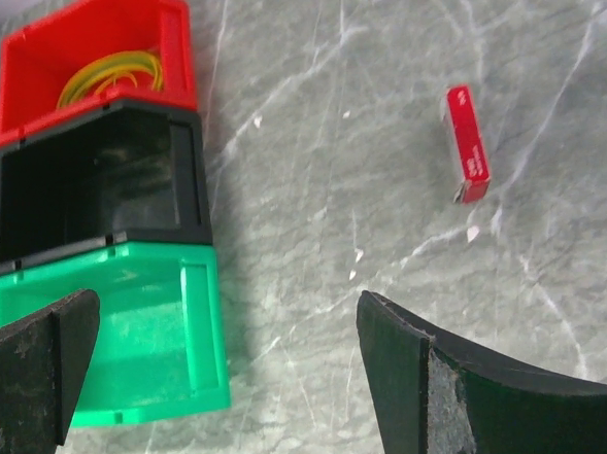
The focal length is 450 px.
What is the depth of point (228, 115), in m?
0.40
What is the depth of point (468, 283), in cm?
30.0
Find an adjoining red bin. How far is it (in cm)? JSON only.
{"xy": [98, 28], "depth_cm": 42.3}
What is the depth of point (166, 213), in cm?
40.5
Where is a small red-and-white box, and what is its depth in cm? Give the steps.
Position in the image: (459, 110)
Edges: (457, 87), (474, 200)
Span in pixels = sqrt((474 - 457)**2 + (200 - 87)**2) = 114 px
Actual span ~ 7.5 cm
Distance from the camera = focal length * actual span / span in pixels = 450 * 7.5 / 114 = 29.6 cm
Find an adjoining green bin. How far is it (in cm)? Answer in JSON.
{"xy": [158, 378], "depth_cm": 37.2}
